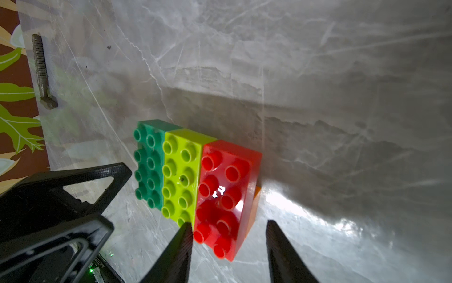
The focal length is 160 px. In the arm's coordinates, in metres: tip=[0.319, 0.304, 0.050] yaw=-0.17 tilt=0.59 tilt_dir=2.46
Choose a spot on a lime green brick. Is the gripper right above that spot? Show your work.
Lime green brick: at (184, 143)
Going straight down, the gripper lands at: (225, 231)
Offset right in the picture ≈ -0.031 m
Offset up in the picture ≈ 0.047 m
Picture right, in the arm's axes = (cos(yaw), sin(yaw)) = (cos(-0.17), sin(-0.17)) = (0.986, -0.169)
Picture up, in the arm's axes = (-sin(yaw), cos(yaw)) = (0.169, 0.986)
Move = offset right × picture right + offset up × picture up = -0.031 × (0.986, -0.169) + 0.047 × (0.169, 0.986) = (-0.023, 0.052) m
Goal = tip + move = (0.319, 0.304) + (-0.023, 0.052) = (0.296, 0.356) m
Distance to move = √((-0.023)² + 0.052²) = 0.057 m
Lined up (within 0.02 m)? 0.057 ≥ 0.02, so no
